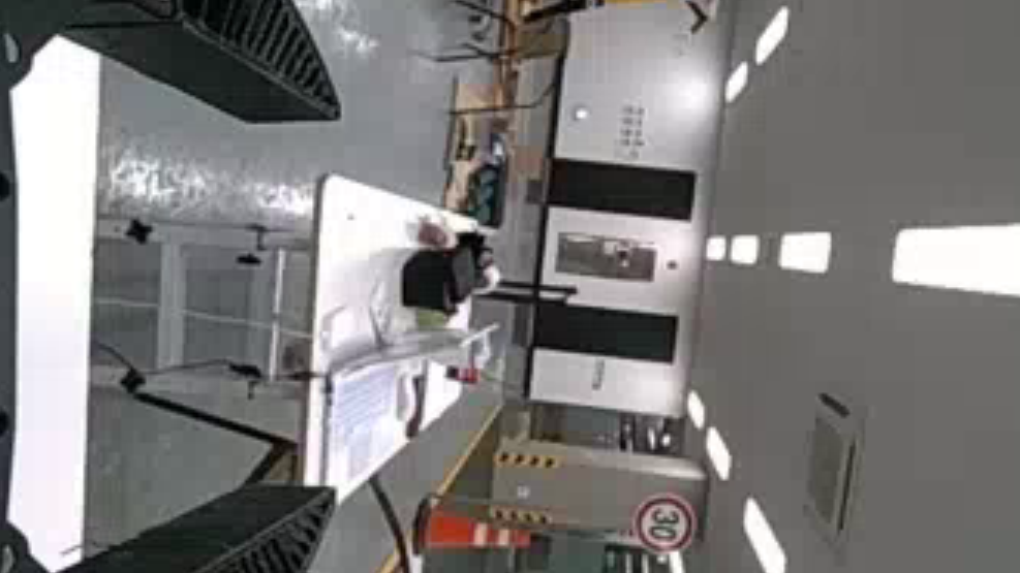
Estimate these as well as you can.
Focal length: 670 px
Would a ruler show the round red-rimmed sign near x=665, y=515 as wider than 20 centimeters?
Yep.

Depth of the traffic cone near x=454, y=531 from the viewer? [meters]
The distance from the camera to the traffic cone near x=454, y=531 is 4.77 meters.

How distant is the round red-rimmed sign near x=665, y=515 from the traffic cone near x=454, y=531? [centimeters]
distance from the traffic cone near x=454, y=531 to the round red-rimmed sign near x=665, y=515 is roughly 158 centimeters

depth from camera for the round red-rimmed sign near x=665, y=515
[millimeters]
Relative to the camera, the round red-rimmed sign near x=665, y=515 sits at a depth of 5108 millimeters.

